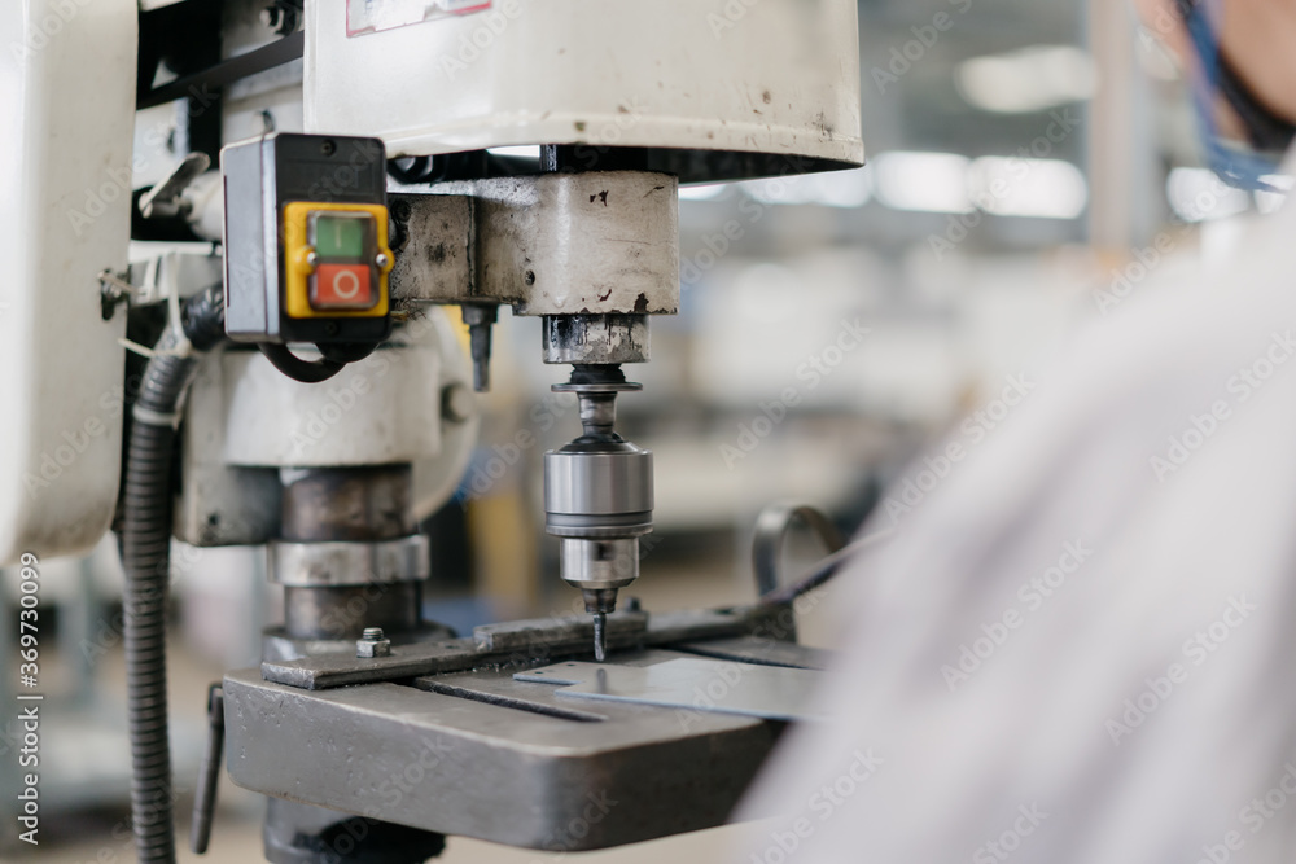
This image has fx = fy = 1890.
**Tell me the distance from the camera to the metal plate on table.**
About 1.115 m from the camera.

